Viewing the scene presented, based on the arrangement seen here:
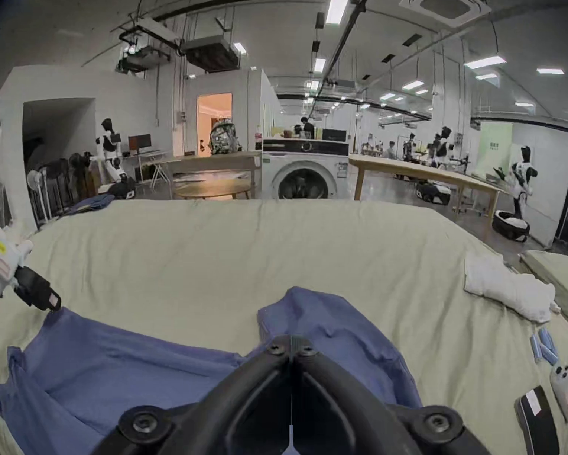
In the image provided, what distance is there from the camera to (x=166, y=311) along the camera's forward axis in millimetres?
311

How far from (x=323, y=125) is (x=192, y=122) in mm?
4634

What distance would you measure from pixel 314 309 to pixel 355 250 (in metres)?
0.249

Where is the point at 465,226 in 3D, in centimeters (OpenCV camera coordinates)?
(283.4, -8.4, 250.4)

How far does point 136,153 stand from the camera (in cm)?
442.6

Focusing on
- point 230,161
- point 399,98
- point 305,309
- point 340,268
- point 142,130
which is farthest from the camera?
point 399,98

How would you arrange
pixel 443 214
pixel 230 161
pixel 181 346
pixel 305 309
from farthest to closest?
1. pixel 443 214
2. pixel 230 161
3. pixel 305 309
4. pixel 181 346

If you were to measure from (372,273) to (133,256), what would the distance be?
0.584 meters

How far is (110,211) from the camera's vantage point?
795 millimetres

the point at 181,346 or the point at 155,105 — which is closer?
the point at 181,346

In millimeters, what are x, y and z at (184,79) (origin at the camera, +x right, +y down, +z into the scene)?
(-3015, -4536, 5007)

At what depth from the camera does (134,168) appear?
4529 mm

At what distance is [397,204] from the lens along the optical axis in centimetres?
92.4

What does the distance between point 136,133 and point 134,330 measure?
6295 millimetres

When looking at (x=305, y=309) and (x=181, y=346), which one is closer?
(x=181, y=346)

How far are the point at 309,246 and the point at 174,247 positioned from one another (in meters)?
0.355

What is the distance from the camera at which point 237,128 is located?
579.4 centimetres

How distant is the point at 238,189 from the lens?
1.718m

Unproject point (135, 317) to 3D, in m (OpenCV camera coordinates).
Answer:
(-0.262, 0.150, 0.287)

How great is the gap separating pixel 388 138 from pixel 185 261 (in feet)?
26.047

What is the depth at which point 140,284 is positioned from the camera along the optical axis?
366 millimetres

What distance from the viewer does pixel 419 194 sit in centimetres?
365.7

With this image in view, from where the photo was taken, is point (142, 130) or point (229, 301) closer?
point (229, 301)
